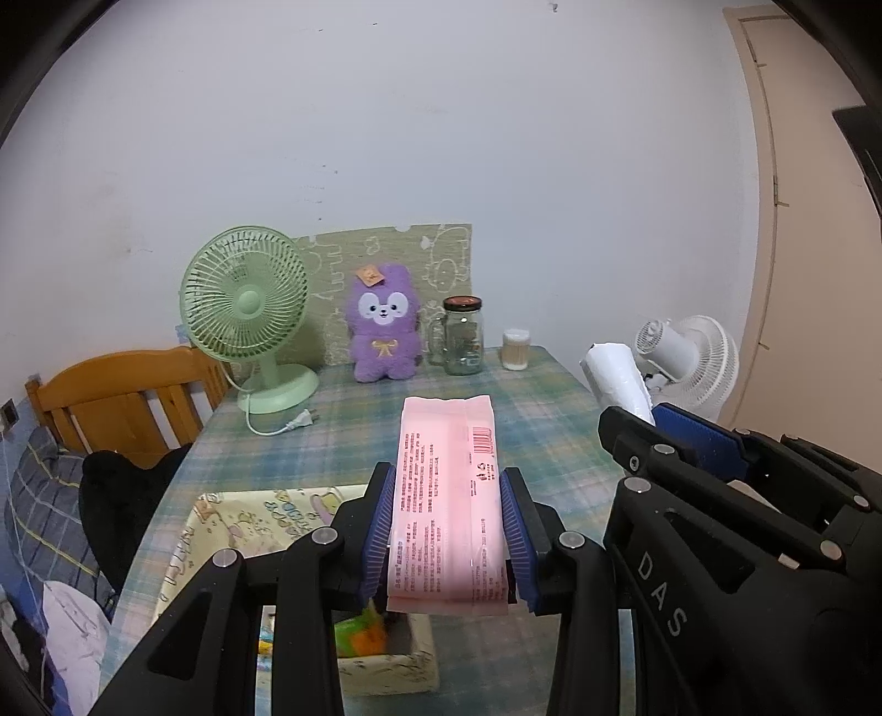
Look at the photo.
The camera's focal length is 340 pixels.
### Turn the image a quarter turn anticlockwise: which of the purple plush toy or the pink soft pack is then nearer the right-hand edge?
the pink soft pack

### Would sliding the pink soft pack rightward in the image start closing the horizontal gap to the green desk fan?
no

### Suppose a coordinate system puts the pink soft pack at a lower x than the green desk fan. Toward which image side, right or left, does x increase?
left

